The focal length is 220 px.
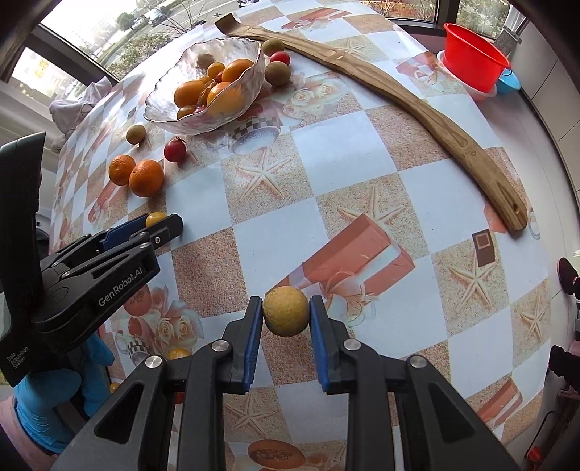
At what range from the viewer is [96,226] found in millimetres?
228

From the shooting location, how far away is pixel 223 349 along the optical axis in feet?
0.24

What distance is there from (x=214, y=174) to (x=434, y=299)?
7.86 inches

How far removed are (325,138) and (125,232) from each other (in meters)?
0.18

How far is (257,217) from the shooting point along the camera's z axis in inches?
6.50

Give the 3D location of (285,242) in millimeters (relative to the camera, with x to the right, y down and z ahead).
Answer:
(1, -4, 157)

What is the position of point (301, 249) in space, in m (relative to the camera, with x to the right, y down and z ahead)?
(0.012, 0.001, 0.154)

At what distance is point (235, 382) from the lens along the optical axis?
0.201 ft

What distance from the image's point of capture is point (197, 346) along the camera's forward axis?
0.17 metres

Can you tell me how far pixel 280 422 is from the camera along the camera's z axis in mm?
139

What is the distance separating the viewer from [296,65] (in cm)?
17.9

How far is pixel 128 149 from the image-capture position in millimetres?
229

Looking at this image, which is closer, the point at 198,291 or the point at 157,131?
the point at 198,291

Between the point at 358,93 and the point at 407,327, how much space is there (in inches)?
7.69

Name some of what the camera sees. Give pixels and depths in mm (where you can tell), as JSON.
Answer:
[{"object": "red basin", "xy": [475, 66]}, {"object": "round tan fruit", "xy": [286, 316], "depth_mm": 103}]

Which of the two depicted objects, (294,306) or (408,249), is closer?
(294,306)

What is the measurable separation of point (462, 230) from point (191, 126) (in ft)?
0.75

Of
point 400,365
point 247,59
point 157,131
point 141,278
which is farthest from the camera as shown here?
point 157,131
